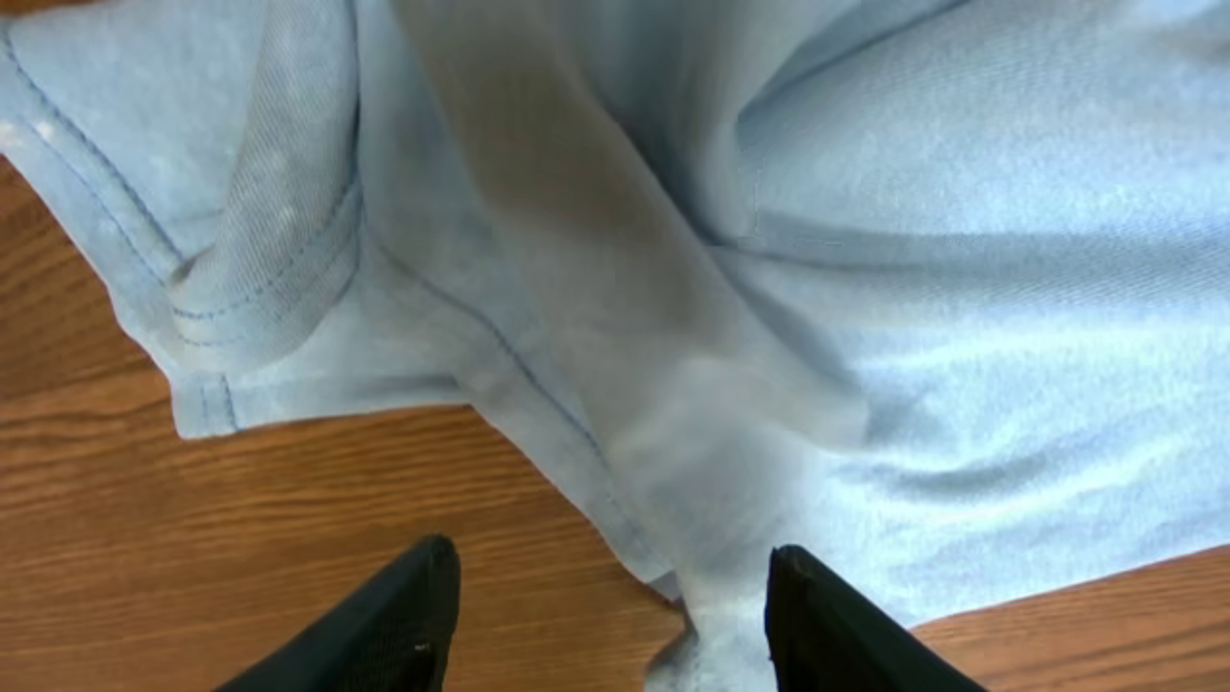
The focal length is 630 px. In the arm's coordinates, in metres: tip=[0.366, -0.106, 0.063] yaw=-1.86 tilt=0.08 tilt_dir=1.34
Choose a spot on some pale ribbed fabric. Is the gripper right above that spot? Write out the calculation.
Pale ribbed fabric: pixel (792, 247)
Where the gripper would land: (635, 370)
Gap right in the picture ≈ 0.035 m
Gap up in the picture ≈ 0.030 m
Picture right, in the arm's axes = (cos(yaw), sin(yaw)) = (cos(-1.86), sin(-1.86)) = (-0.285, -0.958)
Picture up, in the arm's axes = (-sin(yaw), cos(yaw)) = (0.958, -0.285)
Move = gap right × picture right + gap up × picture up = 0.035 × (-0.285, -0.958) + 0.030 × (0.958, -0.285) = (0.019, -0.042) m
Goal = tip + move = (0.366, -0.106) + (0.019, -0.042) = (0.385, -0.148) m
Length of the move = √(0.019² + (-0.042)²) = 0.046 m
Lined up (within 0.02 m)? 0.046 ≥ 0.02, so no
